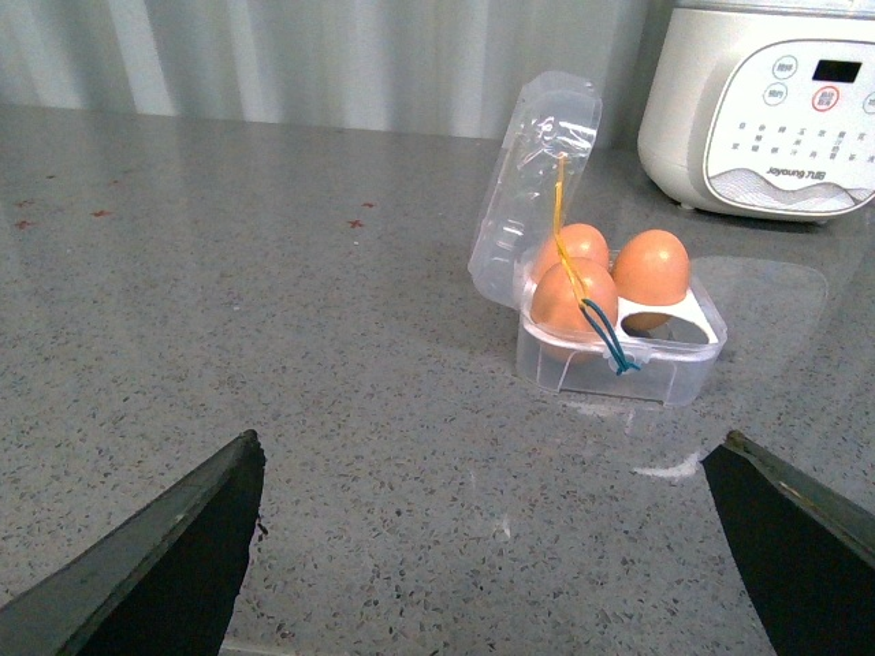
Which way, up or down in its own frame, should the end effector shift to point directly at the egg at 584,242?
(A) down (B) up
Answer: A
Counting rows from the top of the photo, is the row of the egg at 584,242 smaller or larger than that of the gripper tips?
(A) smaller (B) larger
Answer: A
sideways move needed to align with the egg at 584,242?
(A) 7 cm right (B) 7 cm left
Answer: A
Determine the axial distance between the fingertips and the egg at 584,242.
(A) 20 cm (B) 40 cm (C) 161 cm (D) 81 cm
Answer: A
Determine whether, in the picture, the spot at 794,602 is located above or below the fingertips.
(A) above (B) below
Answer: B
